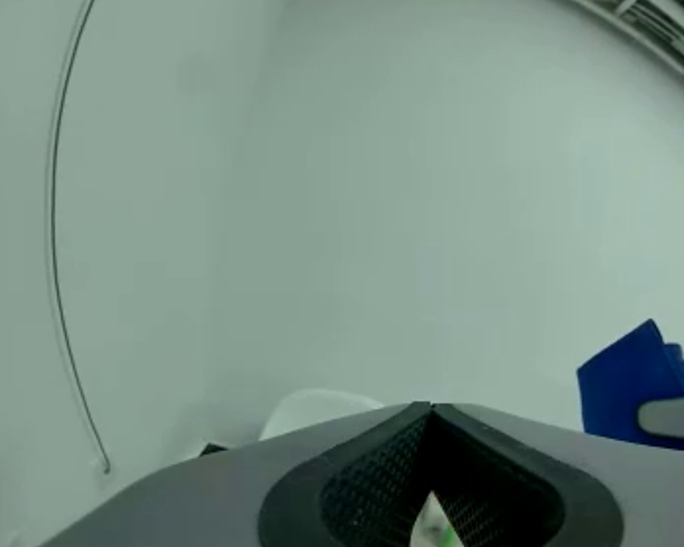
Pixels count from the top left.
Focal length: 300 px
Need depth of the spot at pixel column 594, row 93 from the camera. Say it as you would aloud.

Ninety-three centimetres.

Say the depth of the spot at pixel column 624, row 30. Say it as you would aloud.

Seventy-seven centimetres.

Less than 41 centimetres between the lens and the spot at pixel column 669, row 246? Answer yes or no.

No.

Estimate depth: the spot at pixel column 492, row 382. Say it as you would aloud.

One hundred fifteen centimetres.

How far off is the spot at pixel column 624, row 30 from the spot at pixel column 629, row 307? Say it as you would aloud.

One hundred forty-nine centimetres.

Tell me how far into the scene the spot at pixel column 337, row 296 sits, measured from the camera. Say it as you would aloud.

One hundred sixteen centimetres.

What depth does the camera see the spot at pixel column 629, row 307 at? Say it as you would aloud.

One hundred four centimetres.

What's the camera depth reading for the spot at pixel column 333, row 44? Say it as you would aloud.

One hundred three centimetres.

